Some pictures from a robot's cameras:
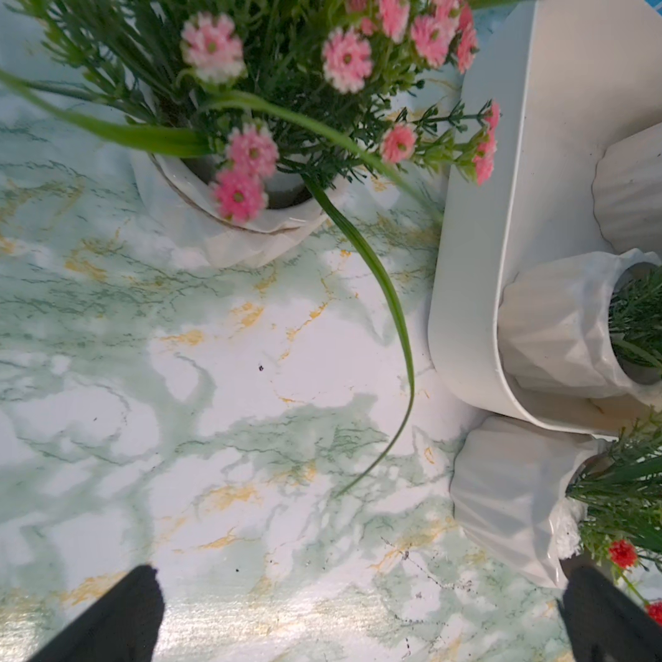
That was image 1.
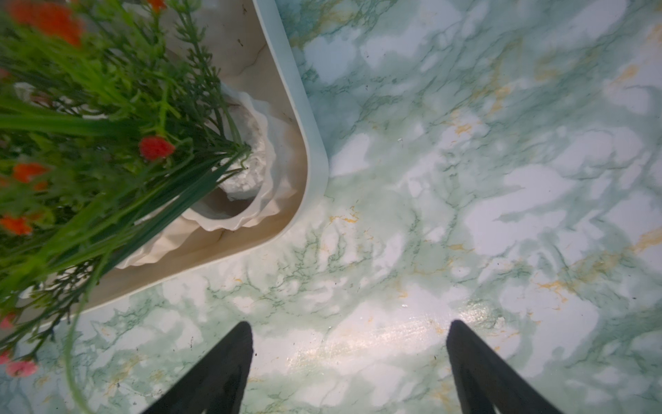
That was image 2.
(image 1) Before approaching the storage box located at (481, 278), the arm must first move 7 cm right and 2 cm up.
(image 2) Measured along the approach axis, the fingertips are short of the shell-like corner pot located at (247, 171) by 9 cm.
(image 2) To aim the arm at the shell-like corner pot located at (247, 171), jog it 7 cm left and 4 cm up.
